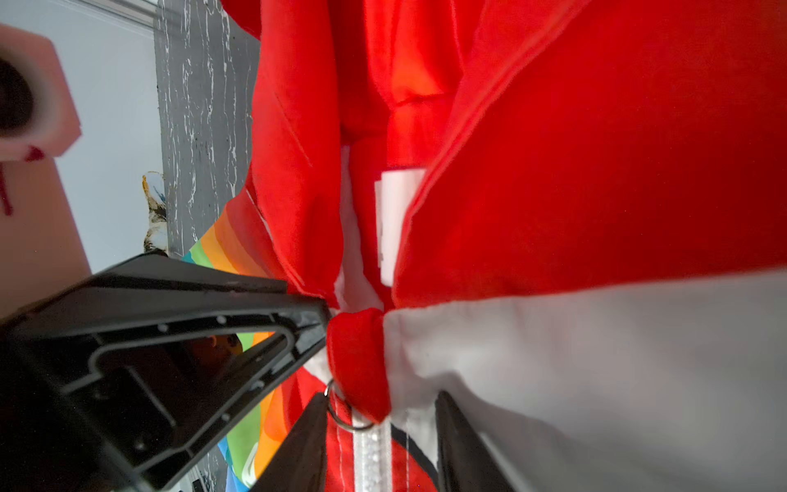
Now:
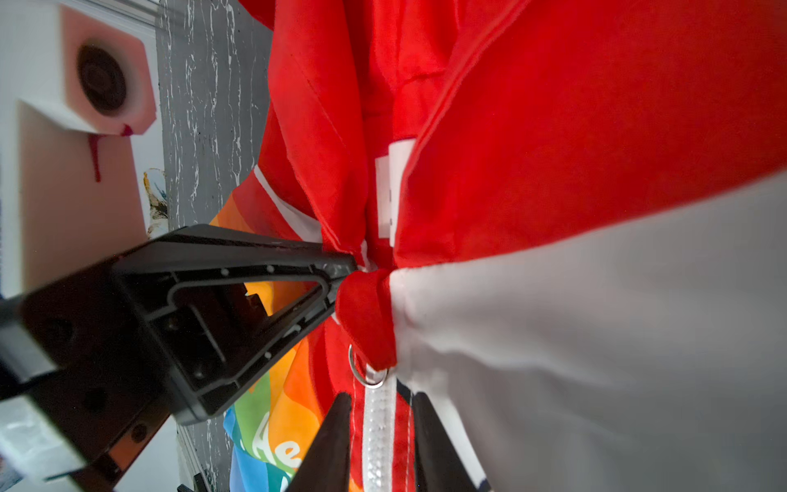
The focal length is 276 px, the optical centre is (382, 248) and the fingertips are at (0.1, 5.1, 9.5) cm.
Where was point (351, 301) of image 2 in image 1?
[339, 342]
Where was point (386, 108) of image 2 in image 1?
[380, 129]
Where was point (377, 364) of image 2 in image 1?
[366, 412]
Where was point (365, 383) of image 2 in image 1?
[353, 429]
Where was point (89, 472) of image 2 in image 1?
out of view
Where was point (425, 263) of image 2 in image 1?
[429, 301]
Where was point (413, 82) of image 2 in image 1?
[407, 105]
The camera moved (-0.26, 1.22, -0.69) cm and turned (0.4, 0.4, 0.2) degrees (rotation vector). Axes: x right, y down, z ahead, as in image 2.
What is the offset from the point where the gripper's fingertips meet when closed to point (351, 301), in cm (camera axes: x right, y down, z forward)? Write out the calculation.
In image 1: (339, 342)
Lens distortion: small
With the camera's turn undone = (339, 342) rotated by (-0.4, -0.4, -0.2) degrees = (337, 344)
Disparity in y = 344 - 301 = 43 px
Pixels from centre = 344 - 248 = 96 px
Depth = (focal length * move down - pixels from centre * move ahead) / disparity = (276 * 1.22 - 96 * (-0.69)) / 43 = (336.72 - (-66.24)) / 43 = 402.96 / 43 = 9.4 cm
Right of the camera = (x - centre x) * depth / focal length = (351 - 382) * 9.4 / 276 = -1.1 cm
Down from the camera = (y - centre y) * depth / focal length = (301 - 248) * 9.4 / 276 = 1.8 cm
Offset = (right, down, depth) - fingertips = (-1.1, 1.8, 9.4) - (0.1, 5.1, 9.5) = (-1.2, -3.3, -0.1) cm
Would closing now pinch that exact spot? no
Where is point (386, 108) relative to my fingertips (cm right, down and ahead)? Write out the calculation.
In image 1: (380, 129)
Lens distortion: small, but non-square pixels can throw off triangulation
Depth: about 10.2 cm
Right of the camera: about 0.1 cm
Down from the camera: about -4.8 cm
Offset = (right, down, depth) - fingertips = (0.1, -4.8, 10.2) - (0.1, 5.1, 9.5) = (0.0, -9.9, 0.7) cm
Would closing now pinch that exact spot? no
